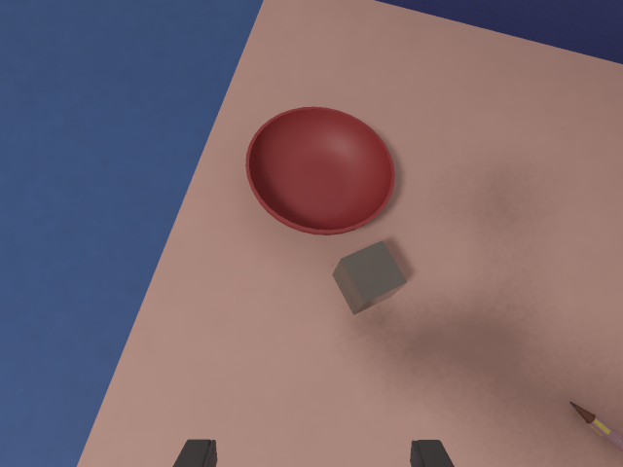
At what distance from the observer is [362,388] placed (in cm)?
32.0

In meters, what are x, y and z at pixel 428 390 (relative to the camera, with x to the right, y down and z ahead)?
(0.096, 0.128, 0.326)

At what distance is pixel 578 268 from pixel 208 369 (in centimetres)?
36.1

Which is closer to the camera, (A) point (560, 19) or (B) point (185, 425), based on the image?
(B) point (185, 425)

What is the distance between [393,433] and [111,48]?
1641 mm

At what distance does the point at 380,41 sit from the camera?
0.50 m

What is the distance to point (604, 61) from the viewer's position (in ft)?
1.76

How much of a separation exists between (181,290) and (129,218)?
0.97m

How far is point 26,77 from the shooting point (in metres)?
1.37

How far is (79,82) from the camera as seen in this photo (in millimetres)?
1388

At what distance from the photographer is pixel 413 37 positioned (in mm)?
508

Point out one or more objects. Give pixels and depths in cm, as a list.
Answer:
- bowl (319,170): 39.9 cm
- cube (368,276): 31.8 cm
- pen (601,427): 32.2 cm

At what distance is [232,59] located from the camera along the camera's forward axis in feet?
5.00

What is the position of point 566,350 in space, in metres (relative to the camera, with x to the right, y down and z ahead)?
(0.227, 0.105, 0.356)

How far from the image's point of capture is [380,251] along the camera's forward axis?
329 millimetres

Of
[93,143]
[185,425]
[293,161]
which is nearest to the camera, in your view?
[185,425]

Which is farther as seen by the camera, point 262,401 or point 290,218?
point 290,218

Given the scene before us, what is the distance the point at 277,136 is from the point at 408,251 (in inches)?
6.58
